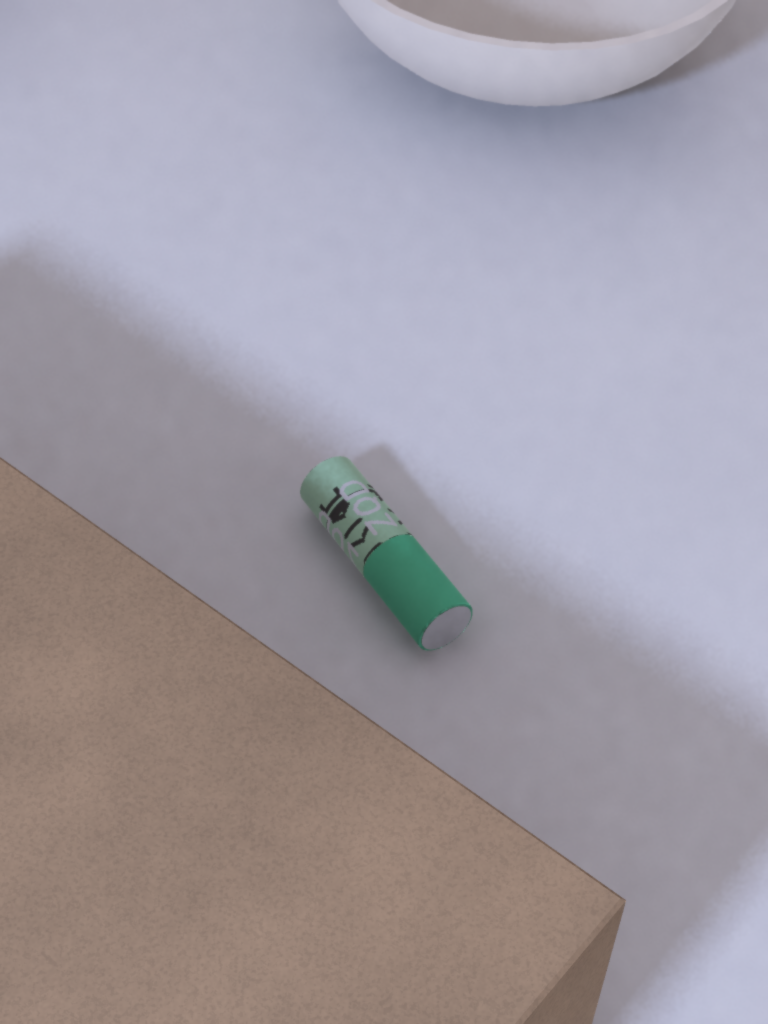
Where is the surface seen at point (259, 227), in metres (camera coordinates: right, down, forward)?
(-0.033, -0.075, 0.509)

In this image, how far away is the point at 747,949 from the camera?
37.8 centimetres

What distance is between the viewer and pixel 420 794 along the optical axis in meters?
0.326

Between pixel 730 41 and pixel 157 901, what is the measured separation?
0.358 meters

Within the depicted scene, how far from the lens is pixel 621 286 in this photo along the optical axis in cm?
50.0

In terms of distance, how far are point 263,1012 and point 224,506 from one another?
0.551 feet

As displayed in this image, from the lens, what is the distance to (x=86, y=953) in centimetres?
30.4

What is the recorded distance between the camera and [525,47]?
1.622ft

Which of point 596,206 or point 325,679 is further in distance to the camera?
point 596,206

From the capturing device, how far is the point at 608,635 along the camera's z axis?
1.398 feet

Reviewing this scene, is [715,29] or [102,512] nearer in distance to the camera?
[102,512]

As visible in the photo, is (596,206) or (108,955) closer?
(108,955)

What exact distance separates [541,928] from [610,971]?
0.069 meters

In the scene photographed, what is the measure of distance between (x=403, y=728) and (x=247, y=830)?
93 mm

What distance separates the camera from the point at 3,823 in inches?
12.55

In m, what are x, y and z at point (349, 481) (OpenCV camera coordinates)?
(-0.008, -0.007, 0.434)

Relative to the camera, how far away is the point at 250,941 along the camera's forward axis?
1.006 ft
